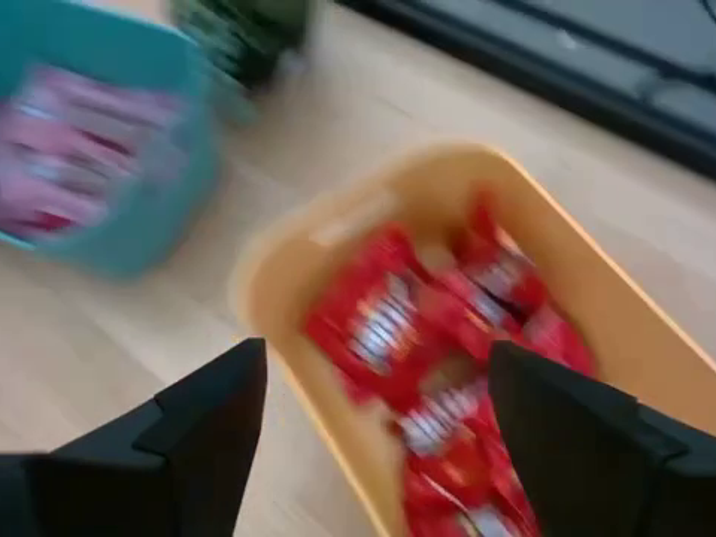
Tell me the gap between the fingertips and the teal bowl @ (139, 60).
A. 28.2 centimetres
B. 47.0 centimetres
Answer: A. 28.2 centimetres
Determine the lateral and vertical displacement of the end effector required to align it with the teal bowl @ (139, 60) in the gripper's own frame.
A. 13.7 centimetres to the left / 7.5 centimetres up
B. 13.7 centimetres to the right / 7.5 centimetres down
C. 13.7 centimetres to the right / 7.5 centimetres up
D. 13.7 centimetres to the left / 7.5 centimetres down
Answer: A. 13.7 centimetres to the left / 7.5 centimetres up
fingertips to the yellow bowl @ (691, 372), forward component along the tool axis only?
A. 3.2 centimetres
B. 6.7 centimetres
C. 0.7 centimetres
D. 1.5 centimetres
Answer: B. 6.7 centimetres
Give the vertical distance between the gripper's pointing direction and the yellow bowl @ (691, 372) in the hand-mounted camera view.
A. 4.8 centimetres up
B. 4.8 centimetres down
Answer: B. 4.8 centimetres down
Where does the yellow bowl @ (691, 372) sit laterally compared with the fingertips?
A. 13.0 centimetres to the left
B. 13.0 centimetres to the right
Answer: B. 13.0 centimetres to the right
